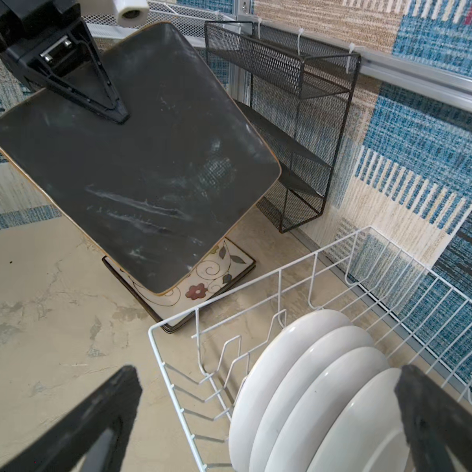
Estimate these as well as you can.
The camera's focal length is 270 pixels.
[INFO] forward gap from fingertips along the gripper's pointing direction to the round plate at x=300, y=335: 13.3 cm
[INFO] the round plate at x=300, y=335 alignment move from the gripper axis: 3.4 cm to the right, 11.8 cm down
